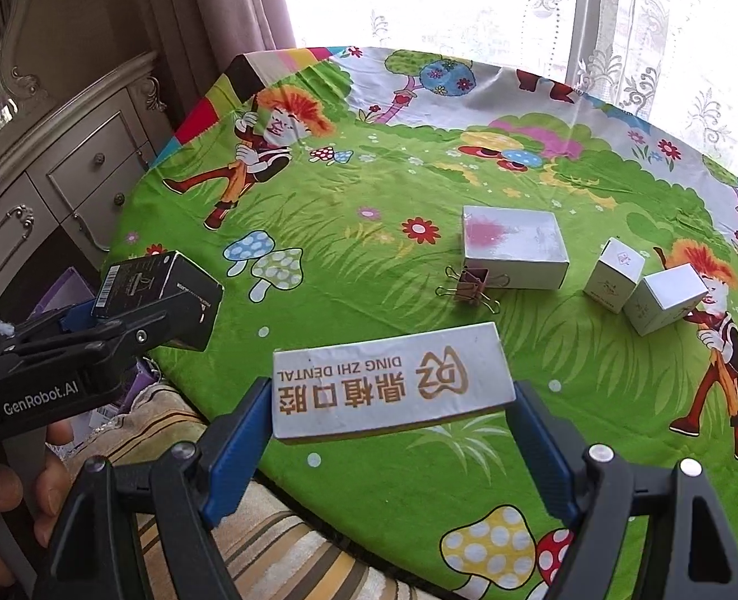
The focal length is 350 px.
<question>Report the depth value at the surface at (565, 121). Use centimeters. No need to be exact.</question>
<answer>41 cm or so.</answer>
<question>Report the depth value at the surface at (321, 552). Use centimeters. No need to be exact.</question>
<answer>16 cm or so.</answer>
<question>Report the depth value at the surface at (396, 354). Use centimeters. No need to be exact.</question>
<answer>11 cm or so.</answer>
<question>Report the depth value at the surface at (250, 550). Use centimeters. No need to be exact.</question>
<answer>14 cm or so.</answer>
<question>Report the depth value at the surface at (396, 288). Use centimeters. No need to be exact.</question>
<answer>29 cm or so.</answer>
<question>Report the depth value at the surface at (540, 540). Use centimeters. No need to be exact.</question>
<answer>16 cm or so.</answer>
